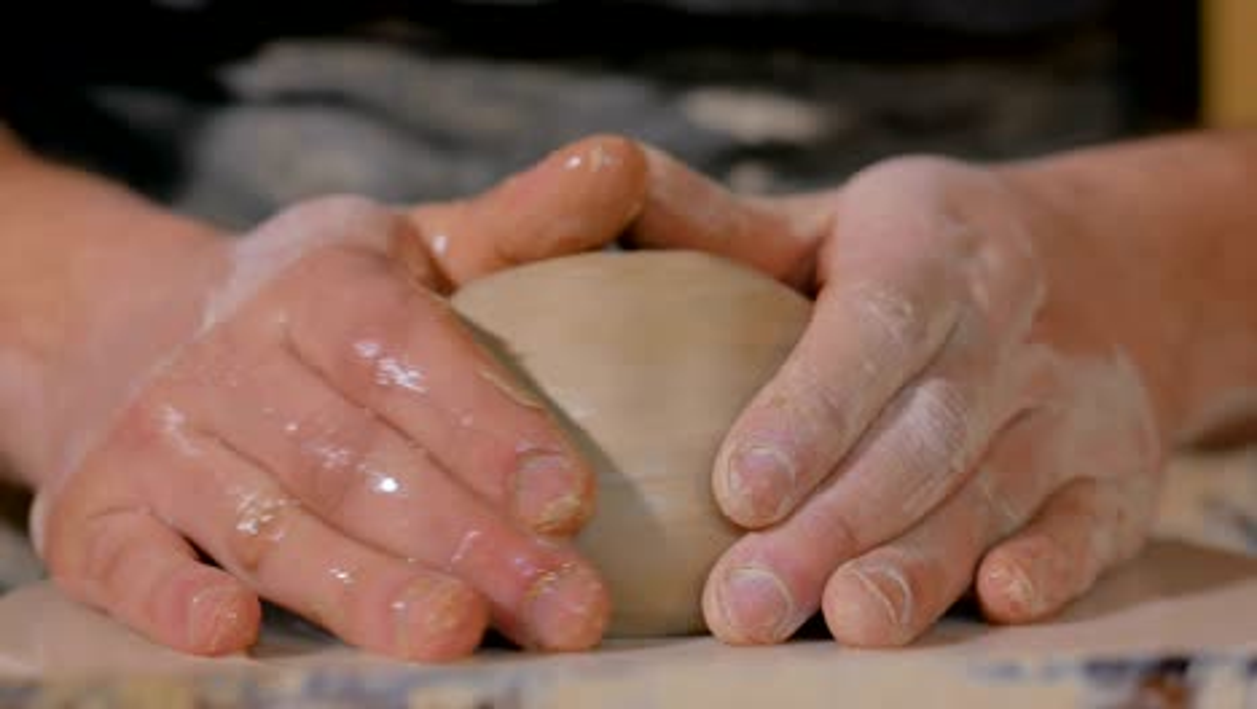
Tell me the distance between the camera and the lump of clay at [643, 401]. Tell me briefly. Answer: Roughly 636 mm from the viewpoint.
